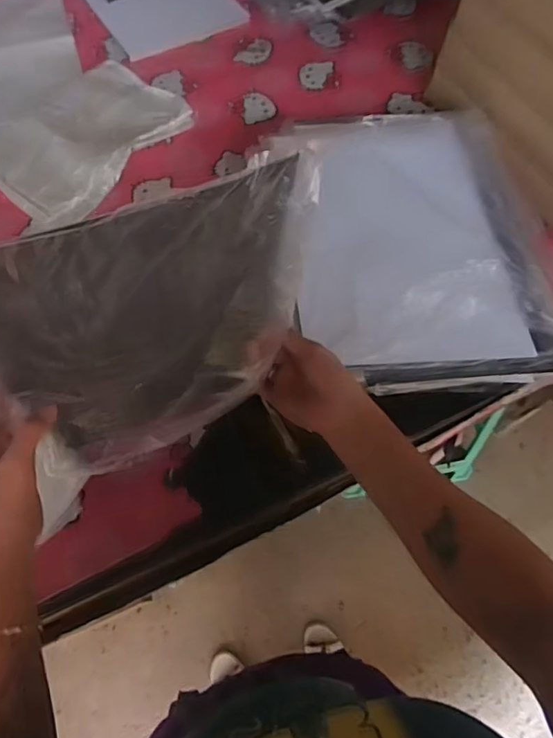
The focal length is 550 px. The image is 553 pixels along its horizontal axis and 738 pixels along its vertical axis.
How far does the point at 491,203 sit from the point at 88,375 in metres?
0.561

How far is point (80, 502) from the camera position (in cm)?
61.6

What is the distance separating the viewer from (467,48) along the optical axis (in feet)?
2.728

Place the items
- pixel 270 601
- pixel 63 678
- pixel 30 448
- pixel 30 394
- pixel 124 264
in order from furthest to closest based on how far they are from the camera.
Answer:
pixel 270 601 → pixel 63 678 → pixel 30 394 → pixel 30 448 → pixel 124 264

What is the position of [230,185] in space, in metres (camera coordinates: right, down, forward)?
(-0.030, -0.116, 0.342)

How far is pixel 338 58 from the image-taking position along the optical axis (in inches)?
40.11

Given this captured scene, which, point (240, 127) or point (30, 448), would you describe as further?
point (240, 127)

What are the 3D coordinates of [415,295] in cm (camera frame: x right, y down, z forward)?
(15.4, -8.5, 64.3)

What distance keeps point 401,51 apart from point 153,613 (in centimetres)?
139.6

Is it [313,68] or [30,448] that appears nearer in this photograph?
[30,448]

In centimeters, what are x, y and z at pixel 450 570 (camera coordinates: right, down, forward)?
(13.8, 16.2, 47.8)

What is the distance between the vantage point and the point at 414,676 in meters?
1.443

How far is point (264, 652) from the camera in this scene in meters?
1.438

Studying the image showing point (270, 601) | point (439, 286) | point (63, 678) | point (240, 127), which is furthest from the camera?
point (270, 601)

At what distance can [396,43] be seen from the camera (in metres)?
1.068

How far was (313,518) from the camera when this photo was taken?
1.538 metres

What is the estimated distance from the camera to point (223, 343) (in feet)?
1.724

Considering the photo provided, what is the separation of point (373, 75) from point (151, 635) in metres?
1.364

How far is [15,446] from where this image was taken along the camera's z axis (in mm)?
425

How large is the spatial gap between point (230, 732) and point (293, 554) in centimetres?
113.3

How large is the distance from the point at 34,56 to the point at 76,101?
0.662ft

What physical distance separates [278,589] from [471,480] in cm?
61.2

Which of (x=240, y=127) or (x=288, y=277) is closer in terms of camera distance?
(x=288, y=277)
